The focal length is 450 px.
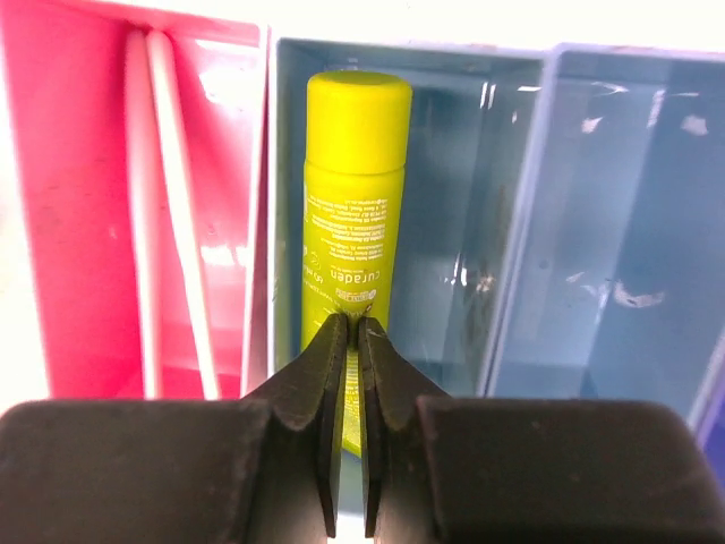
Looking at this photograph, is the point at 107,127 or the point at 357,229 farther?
the point at 107,127

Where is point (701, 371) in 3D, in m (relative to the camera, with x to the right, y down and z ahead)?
(0.117, 0.035, 0.151)

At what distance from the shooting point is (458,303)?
0.210m

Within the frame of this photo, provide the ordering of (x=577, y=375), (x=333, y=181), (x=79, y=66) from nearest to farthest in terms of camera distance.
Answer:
(x=333, y=181), (x=79, y=66), (x=577, y=375)

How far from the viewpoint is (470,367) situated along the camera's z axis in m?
0.169

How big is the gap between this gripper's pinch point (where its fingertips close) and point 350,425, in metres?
0.035

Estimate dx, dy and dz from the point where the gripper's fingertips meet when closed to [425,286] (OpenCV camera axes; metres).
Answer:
(0.034, -0.011, 0.063)

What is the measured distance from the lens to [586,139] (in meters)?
0.186

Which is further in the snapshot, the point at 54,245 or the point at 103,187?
the point at 103,187

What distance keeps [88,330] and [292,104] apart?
12.1cm

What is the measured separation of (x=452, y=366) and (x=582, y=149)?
4.40 inches

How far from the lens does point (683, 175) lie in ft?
0.545

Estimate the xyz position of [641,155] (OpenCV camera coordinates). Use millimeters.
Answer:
(119, -49, 187)

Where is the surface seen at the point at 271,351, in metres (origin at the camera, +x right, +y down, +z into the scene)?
(-0.030, 0.027, 0.149)

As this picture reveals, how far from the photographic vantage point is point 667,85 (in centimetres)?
17.4

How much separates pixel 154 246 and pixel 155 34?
0.081 m

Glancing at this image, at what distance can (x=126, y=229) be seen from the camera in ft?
0.621

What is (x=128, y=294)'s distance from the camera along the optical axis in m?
0.199

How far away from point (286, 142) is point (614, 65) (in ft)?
0.373

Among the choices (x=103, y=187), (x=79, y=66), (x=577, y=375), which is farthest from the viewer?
(x=577, y=375)

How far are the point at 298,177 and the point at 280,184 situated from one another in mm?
16

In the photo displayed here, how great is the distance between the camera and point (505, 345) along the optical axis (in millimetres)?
222

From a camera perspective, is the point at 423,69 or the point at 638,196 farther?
the point at 638,196

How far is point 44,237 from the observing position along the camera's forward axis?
0.474 feet

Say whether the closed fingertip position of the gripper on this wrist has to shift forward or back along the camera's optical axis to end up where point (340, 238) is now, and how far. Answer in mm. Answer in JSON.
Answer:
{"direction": "back", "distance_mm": 24}

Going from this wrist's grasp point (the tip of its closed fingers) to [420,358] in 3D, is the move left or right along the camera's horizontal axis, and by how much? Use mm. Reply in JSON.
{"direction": "right", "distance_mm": 34}

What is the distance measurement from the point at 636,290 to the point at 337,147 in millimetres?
154
